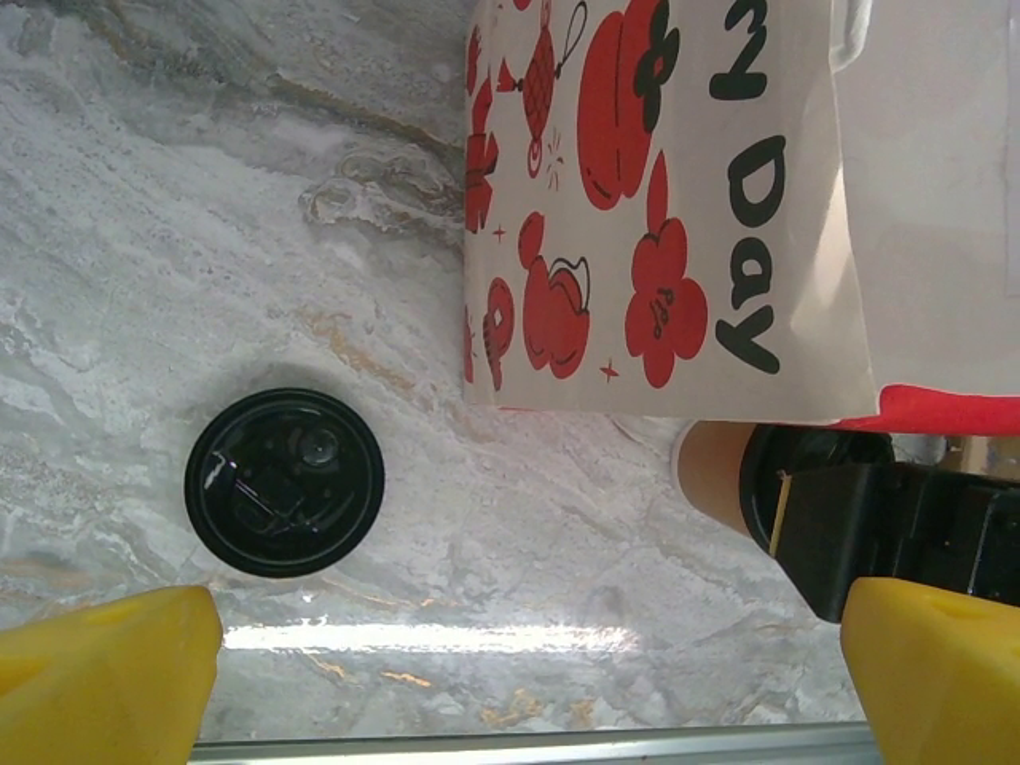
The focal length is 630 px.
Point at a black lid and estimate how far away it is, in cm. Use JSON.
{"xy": [284, 478], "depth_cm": 31.1}
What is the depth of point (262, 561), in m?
0.29
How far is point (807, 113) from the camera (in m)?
0.10
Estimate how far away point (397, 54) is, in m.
0.34
